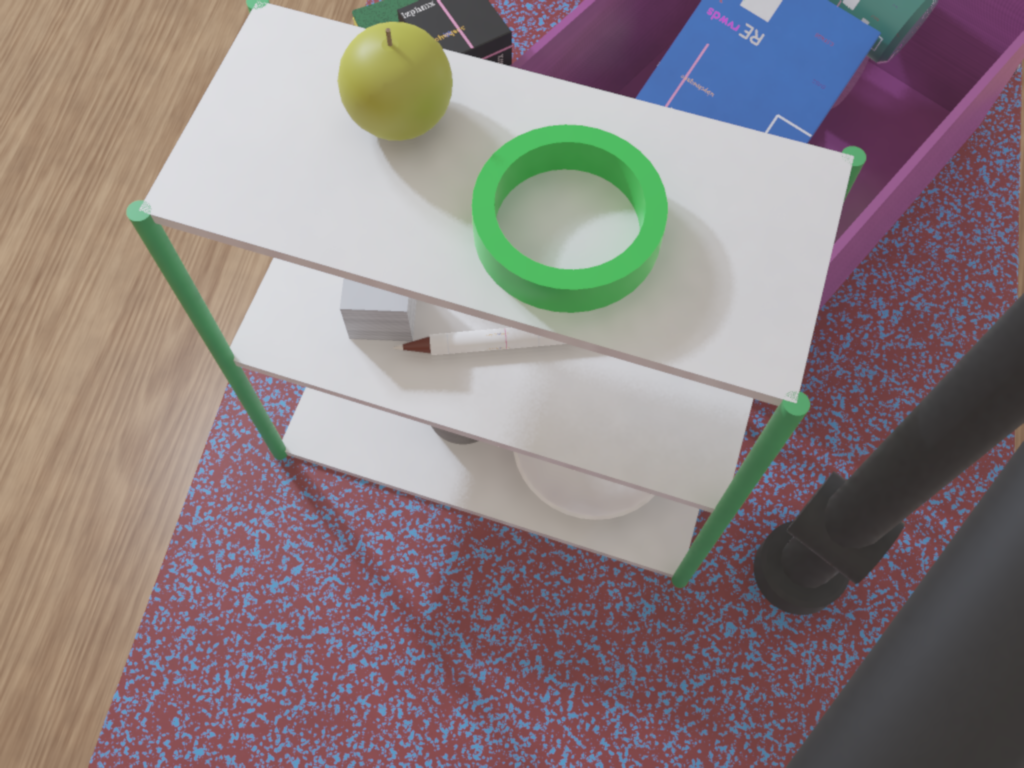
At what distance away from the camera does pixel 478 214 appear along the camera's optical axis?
51.1 cm

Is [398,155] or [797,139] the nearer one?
[398,155]

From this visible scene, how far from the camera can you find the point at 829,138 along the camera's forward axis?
100.9 centimetres

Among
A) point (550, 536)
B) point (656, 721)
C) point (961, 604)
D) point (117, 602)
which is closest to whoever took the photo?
point (961, 604)

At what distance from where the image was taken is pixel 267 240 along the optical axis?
0.53 meters

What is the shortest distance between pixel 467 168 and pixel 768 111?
0.41 meters

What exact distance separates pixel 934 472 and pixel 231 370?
17.87 inches

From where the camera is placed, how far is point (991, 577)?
22.7 cm

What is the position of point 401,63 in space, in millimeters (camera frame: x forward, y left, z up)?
(511, 55, 160)

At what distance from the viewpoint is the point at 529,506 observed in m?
0.85

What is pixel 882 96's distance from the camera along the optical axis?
1.03 m

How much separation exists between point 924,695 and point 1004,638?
21 millimetres

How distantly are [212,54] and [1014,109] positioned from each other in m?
1.38

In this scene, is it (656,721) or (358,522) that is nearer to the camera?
(656,721)

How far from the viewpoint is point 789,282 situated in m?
0.52

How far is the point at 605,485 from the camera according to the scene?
33.53 inches

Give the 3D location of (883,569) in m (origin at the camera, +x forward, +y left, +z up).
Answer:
(0.837, -0.304, -0.152)
